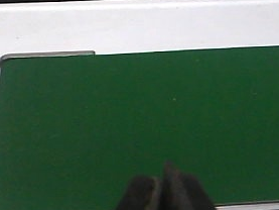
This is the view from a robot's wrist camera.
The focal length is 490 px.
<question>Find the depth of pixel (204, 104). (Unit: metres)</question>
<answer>0.375 metres or so.</answer>
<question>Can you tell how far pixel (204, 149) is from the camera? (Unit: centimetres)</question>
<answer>Depth: 34.7 centimetres.</answer>
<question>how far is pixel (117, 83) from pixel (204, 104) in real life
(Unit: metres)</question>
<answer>Close to 0.072 metres.</answer>
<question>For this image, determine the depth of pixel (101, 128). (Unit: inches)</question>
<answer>14.2 inches.</answer>
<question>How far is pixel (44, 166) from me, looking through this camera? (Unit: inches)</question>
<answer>That's 13.4 inches.</answer>
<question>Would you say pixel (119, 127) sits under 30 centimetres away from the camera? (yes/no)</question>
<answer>No</answer>
